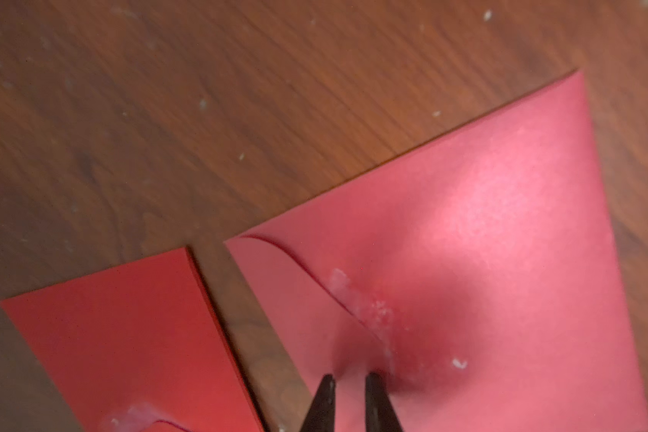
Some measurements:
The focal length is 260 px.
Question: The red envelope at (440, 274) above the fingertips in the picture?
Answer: Yes

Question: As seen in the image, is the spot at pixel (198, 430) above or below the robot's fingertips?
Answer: Below

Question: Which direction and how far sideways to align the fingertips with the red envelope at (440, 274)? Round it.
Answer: Right 3 cm

